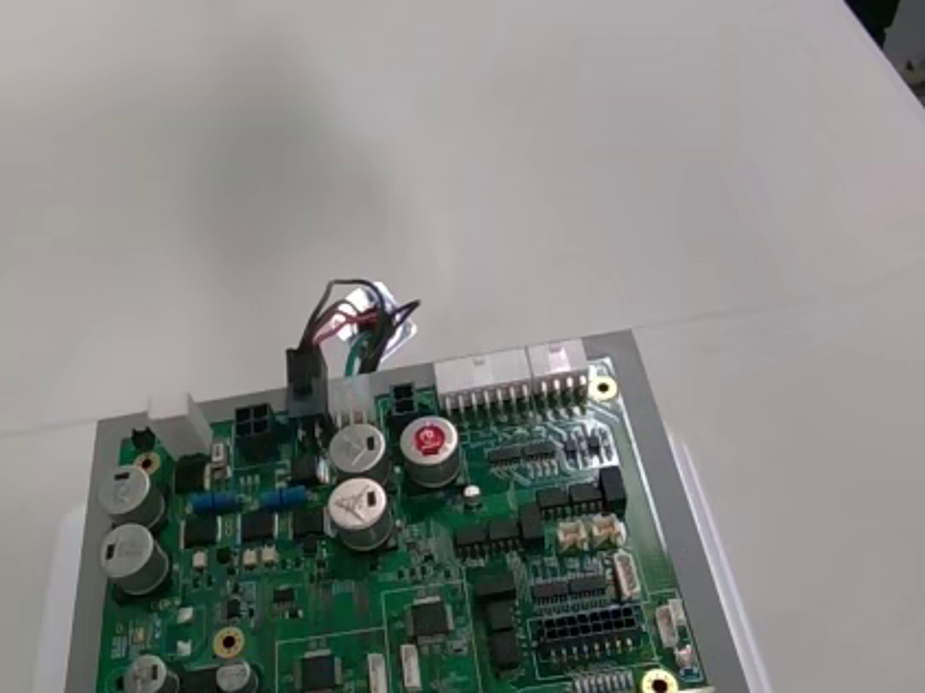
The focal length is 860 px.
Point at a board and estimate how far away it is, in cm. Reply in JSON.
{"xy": [541, 615], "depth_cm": 24.6}
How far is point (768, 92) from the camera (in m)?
0.58
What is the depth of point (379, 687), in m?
0.24
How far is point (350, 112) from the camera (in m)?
0.64
